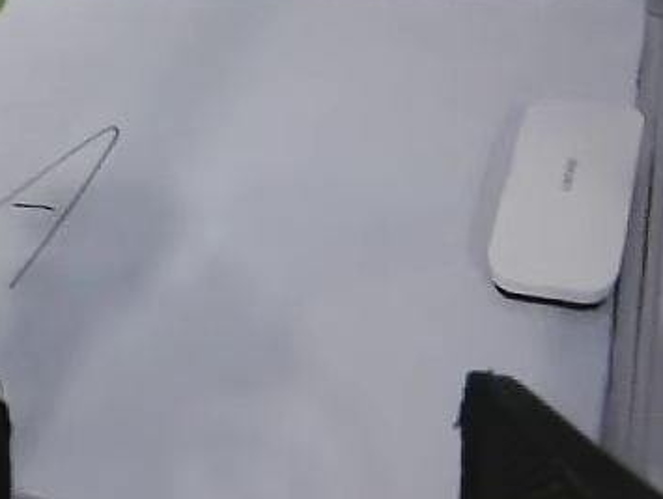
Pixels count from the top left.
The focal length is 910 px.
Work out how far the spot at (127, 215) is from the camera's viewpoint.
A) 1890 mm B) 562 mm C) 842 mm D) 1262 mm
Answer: B)
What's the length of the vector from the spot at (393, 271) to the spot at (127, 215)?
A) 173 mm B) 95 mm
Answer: A)
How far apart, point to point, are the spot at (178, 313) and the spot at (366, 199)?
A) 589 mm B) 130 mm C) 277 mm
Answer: B)
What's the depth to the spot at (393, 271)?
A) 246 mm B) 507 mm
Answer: B)
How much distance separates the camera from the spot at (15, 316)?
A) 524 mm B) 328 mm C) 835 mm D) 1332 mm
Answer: A)
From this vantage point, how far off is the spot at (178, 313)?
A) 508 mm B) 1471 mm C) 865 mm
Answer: A)
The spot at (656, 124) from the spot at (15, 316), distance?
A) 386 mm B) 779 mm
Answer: A)
